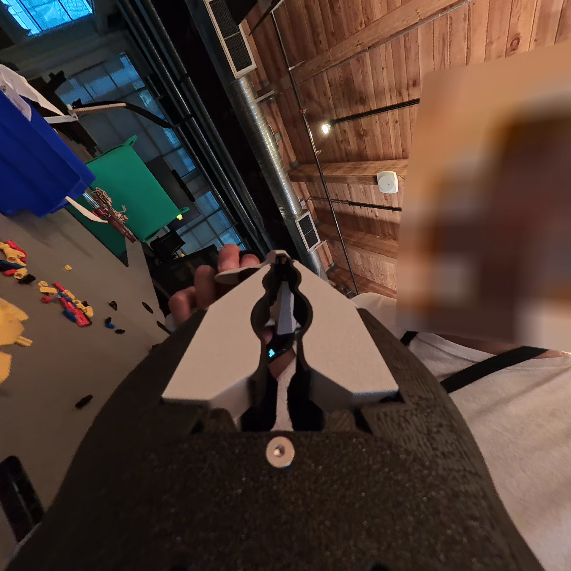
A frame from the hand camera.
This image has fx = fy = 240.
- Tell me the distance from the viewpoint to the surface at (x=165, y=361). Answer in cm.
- The surface at (x=165, y=361) sits about 7.4 centimeters away.
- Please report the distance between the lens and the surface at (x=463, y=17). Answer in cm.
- 175.8 centimeters.
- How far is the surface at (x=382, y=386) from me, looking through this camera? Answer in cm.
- 6.7 centimeters, roughly.
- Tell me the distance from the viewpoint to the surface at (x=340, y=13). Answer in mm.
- Maybe 2364 millimeters.
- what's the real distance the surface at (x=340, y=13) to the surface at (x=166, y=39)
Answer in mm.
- I'd say 3389 millimeters.
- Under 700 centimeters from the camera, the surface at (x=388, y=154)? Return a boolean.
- True
